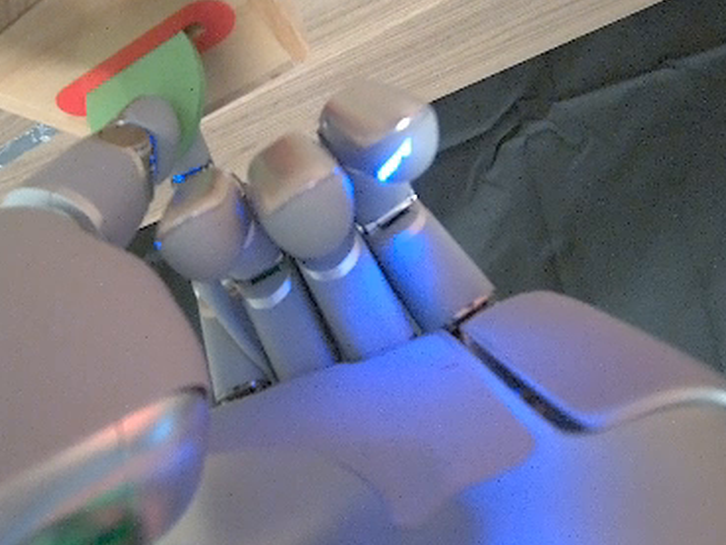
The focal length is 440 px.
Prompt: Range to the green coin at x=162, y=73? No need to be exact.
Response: 11 cm

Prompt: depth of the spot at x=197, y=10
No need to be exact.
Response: 12 cm

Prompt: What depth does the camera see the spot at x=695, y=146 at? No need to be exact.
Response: 48 cm

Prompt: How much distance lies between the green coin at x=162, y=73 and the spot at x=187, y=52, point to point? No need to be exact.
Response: 1 cm

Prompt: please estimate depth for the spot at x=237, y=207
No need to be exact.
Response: 8 cm

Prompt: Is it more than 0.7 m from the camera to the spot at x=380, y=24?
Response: no

